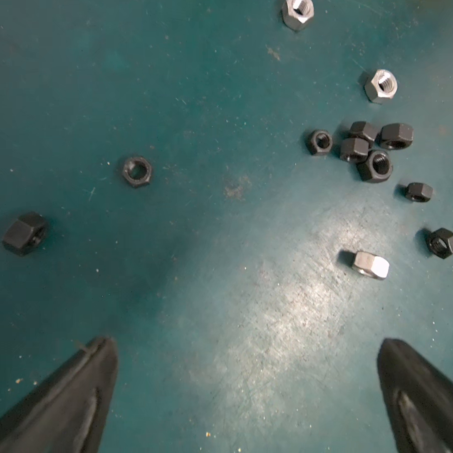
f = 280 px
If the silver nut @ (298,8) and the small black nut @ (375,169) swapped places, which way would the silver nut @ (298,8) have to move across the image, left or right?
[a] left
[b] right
[b]

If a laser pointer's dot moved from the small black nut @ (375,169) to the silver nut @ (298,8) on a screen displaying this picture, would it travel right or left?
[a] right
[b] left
[b]

